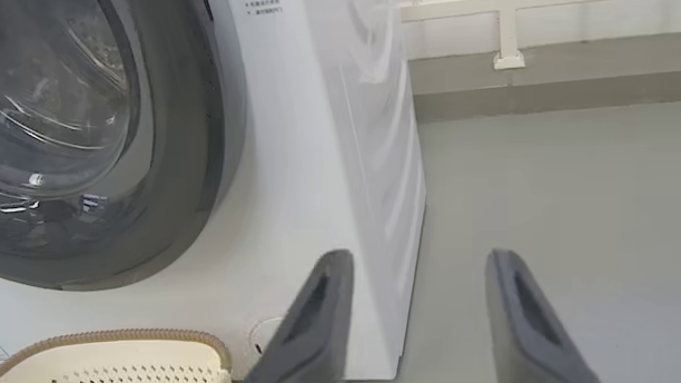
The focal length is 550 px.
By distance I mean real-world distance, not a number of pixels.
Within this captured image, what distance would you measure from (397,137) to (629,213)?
386mm

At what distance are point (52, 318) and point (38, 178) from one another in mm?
201

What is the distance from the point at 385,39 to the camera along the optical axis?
0.615 metres

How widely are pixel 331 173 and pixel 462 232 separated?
1.384 ft

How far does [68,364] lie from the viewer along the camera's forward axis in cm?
63.6

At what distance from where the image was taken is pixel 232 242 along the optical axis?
1.752 feet

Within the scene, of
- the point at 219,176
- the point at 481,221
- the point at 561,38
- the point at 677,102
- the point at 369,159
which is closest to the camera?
the point at 219,176

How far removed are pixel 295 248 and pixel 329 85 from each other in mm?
167

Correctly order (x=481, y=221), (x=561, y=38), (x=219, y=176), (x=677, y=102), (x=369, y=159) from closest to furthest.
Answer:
(x=219, y=176), (x=369, y=159), (x=481, y=221), (x=677, y=102), (x=561, y=38)

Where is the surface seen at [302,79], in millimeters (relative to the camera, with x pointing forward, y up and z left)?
(422, 86, 30)

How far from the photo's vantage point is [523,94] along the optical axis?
42.69 inches

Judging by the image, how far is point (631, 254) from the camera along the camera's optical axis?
0.704m

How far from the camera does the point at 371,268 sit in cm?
52.3

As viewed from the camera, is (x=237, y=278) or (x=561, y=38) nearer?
(x=237, y=278)

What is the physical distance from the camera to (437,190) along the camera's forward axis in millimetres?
932

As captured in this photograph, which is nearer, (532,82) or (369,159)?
(369,159)

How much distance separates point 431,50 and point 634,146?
0.515 metres

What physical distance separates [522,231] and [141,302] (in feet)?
1.708

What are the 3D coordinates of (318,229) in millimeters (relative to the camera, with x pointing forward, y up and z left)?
(501, -34, 20)

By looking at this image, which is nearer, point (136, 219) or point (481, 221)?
point (136, 219)

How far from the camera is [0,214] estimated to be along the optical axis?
54.0 centimetres

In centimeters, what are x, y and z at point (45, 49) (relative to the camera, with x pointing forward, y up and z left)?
(49.8, 12.4, 25.7)

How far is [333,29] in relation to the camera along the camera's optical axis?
0.446 m
